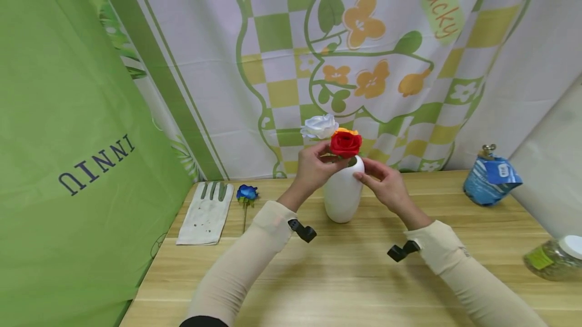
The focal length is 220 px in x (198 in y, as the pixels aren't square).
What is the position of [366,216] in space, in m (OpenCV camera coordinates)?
(0.223, 0.168, 0.622)

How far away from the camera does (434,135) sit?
632mm

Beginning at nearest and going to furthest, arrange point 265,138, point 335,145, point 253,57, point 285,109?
point 335,145 → point 253,57 → point 285,109 → point 265,138

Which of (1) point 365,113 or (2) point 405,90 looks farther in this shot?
(1) point 365,113

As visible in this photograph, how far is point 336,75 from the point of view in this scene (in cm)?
50.1

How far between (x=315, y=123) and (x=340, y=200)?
0.210 meters

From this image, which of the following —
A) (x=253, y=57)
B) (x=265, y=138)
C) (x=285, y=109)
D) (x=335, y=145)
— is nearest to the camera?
(x=335, y=145)

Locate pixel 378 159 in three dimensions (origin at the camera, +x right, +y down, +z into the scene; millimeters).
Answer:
(285, -14, 688)

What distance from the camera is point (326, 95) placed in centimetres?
53.5

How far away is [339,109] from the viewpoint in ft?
1.823

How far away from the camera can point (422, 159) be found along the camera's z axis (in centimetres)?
70.5

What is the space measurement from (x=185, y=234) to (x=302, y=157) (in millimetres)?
469

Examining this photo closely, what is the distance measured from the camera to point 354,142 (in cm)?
37.0

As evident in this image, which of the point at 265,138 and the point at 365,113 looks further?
the point at 265,138

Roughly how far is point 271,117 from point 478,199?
616 millimetres

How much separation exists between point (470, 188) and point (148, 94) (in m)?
0.943

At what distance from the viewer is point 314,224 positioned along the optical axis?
2.035 feet

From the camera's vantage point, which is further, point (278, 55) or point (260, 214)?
point (278, 55)

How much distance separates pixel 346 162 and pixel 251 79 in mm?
309

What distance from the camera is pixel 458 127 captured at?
1.995 ft

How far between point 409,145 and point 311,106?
34.2cm

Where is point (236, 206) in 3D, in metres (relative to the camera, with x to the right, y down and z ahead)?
(-0.163, 0.154, 0.705)

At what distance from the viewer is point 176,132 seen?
2.273 feet
